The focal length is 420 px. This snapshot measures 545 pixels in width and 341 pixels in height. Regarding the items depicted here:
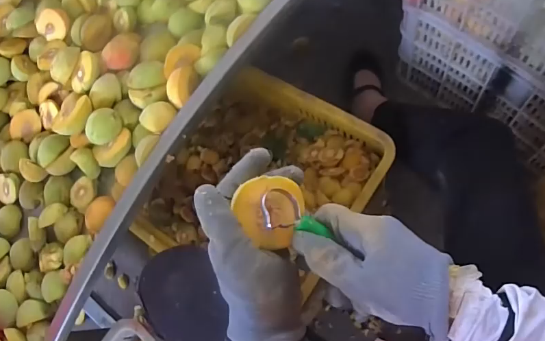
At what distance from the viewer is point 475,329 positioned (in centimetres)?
25.6

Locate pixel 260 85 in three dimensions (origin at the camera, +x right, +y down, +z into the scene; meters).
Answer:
(-0.024, -0.154, 0.758)

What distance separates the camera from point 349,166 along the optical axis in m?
0.69

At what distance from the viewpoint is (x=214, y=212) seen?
294 millimetres

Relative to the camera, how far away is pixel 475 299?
0.26 m

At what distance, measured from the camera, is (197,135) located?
85.6 cm

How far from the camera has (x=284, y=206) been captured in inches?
12.89

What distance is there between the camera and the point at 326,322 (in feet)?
2.72

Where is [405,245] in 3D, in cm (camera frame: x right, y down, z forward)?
(9.4, 5.2, 28.4)

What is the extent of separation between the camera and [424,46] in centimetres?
78.8

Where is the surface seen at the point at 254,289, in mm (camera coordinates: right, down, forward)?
(-14, 83, 292)

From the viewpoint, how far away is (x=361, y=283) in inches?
11.29
